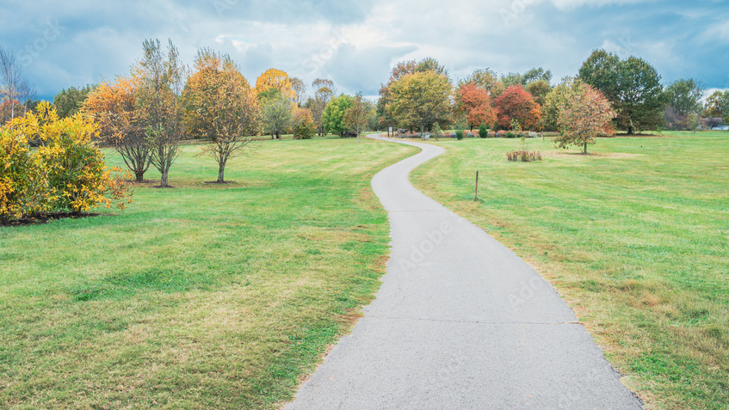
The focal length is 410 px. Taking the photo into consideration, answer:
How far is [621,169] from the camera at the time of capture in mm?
27579

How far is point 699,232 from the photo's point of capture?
1088 centimetres

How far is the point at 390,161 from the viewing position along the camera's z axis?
36.2 meters

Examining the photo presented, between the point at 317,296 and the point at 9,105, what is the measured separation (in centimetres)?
3229

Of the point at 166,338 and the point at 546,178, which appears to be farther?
the point at 546,178

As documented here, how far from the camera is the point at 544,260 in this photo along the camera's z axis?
8642 millimetres

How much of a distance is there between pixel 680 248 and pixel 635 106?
6618cm

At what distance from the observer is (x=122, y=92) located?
70.7 feet

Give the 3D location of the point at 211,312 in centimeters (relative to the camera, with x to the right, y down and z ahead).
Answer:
(-197, 138, 526)

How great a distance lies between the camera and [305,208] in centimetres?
1450

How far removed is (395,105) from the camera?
64.2m

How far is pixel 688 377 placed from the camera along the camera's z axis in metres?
4.15

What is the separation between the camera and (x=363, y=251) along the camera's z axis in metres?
9.06

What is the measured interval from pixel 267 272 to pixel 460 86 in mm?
77475

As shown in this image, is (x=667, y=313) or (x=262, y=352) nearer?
(x=262, y=352)

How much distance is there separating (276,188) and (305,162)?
1624cm

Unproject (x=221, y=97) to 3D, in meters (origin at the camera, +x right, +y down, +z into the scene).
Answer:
(-7.38, -5.54, 21.12)

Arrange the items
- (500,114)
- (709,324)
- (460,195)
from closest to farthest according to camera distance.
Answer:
1. (709,324)
2. (460,195)
3. (500,114)

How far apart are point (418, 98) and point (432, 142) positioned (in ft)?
27.0

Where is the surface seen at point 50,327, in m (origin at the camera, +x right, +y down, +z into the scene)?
(-3.52, 1.38, 4.52)

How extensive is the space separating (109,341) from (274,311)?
189 cm

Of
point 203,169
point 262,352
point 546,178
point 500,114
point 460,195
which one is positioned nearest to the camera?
point 262,352

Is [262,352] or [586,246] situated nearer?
[262,352]
